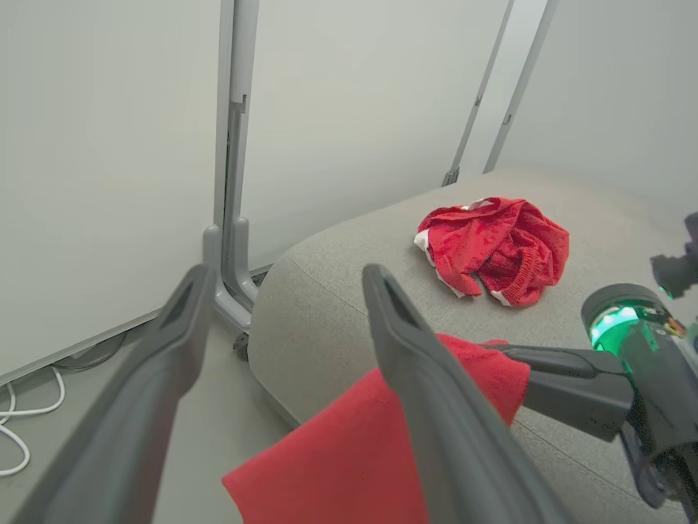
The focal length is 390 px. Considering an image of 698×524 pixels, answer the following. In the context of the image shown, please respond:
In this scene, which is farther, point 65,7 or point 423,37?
point 423,37

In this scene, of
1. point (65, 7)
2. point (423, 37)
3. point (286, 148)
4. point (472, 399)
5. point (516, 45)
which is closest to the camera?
point (472, 399)

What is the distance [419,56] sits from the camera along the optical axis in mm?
1087

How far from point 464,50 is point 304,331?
114.9 centimetres

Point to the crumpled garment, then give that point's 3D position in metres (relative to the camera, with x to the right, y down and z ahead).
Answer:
[495, 245], at (0.177, -0.021, 0.495)

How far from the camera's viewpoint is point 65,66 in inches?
17.83

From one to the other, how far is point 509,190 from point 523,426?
68.6cm

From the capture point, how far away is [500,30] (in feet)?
4.581

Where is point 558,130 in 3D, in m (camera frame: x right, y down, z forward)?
(0.728, -0.462, 1.421)

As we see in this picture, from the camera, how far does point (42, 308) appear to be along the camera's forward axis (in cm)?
57.6

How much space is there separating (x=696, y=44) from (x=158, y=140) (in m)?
1.408

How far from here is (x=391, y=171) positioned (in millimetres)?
1277

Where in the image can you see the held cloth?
[341,473]

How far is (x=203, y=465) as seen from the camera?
0.618 metres

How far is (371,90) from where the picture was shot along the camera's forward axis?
992 millimetres

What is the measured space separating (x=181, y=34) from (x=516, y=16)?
1.268 metres

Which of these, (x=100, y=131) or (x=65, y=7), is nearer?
(x=65, y=7)

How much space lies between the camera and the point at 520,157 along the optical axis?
5.065 feet

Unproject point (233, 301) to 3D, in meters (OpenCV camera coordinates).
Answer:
(-0.264, 0.092, 0.859)
